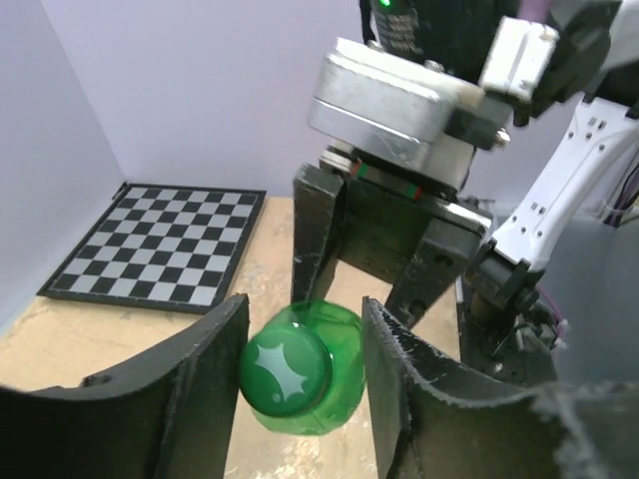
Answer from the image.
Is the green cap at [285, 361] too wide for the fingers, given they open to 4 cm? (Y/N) N
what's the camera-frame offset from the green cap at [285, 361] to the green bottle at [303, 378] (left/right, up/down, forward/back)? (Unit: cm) Right: 0.6 cm, down: 0.5 cm, back: 0.2 cm
